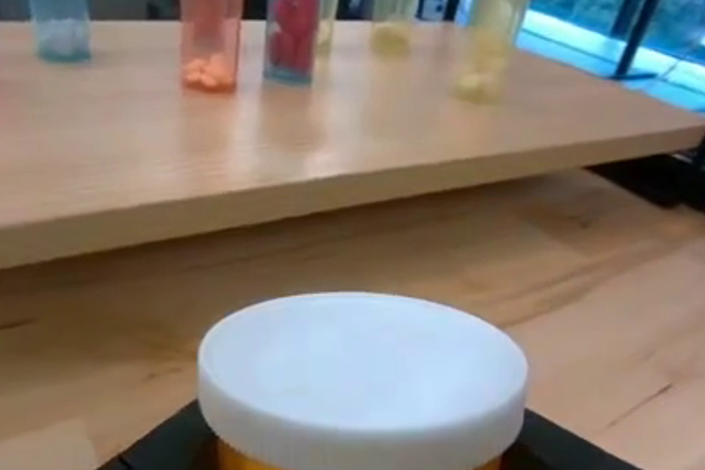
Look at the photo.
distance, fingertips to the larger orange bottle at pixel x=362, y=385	3.7 centimeters.
